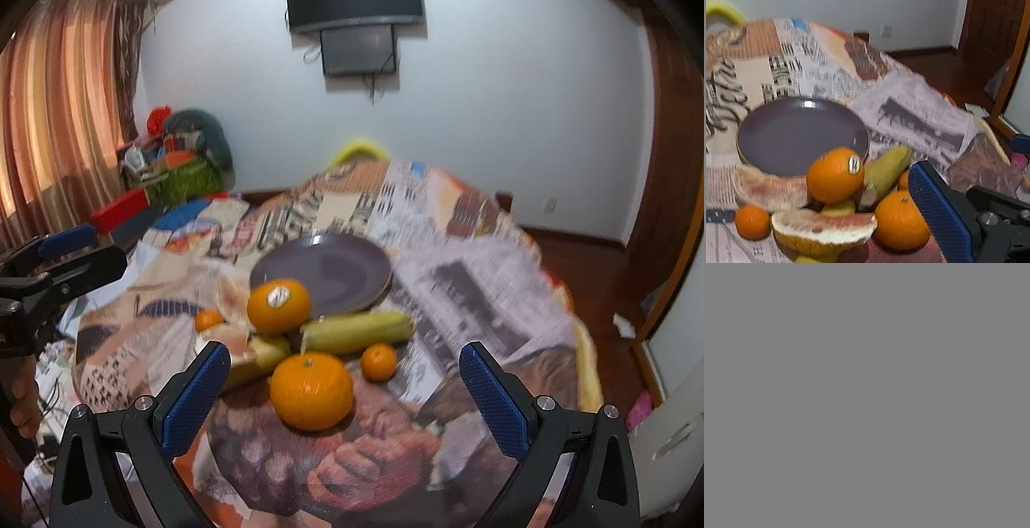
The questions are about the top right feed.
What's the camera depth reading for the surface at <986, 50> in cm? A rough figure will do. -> I'd say 207 cm.
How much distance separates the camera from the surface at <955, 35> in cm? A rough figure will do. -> The camera is 235 cm from the surface at <955, 35>.
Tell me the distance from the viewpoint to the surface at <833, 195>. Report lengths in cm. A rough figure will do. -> It's 25 cm away.
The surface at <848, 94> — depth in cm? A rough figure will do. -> The surface at <848, 94> sits about 51 cm away.
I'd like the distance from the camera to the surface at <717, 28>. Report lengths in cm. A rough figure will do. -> 125 cm.
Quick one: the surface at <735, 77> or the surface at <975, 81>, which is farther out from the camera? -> Probably the surface at <975, 81>.
